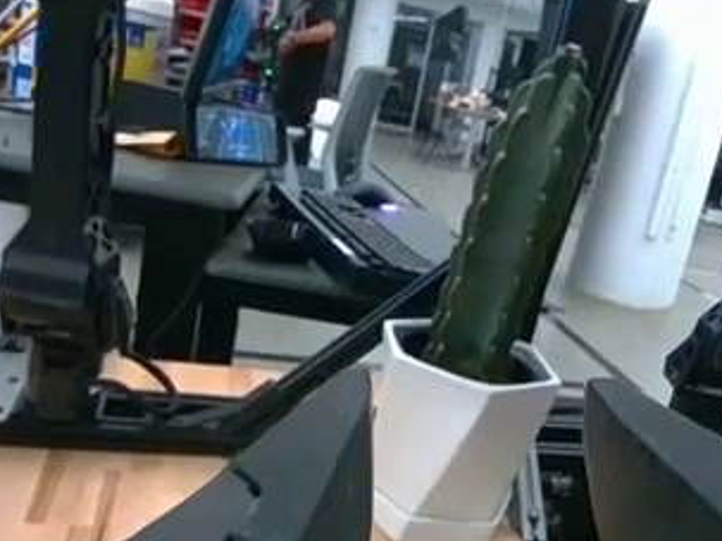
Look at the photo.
Need depth of the spot at (244,89) from the camera.
A) 1.13 m B) 0.57 m C) 2.26 m D) 4.51 m
A
Need depth of the spot at (44,20) from the camera.
A) 1.35 m B) 2.19 m C) 0.83 m D) 0.52 m
D
Need depth of the spot at (656,535) from the camera.
A) 0.17 m B) 0.08 m
B
Need depth of the spot at (182,532) from the camera.
A) 0.19 m B) 0.11 m C) 0.06 m
C
Need depth of the spot at (237,423) from the camera.
A) 1.08 m B) 0.65 m C) 0.23 m D) 0.39 m
B
Need depth of the spot at (596,268) from the camera.
A) 4.20 m B) 2.57 m C) 6.87 m
A
Work out how far the spot at (425,46) is from the camera's viewpoint.
A) 7.51 m B) 4.79 m C) 3.05 m D) 11.80 m
B
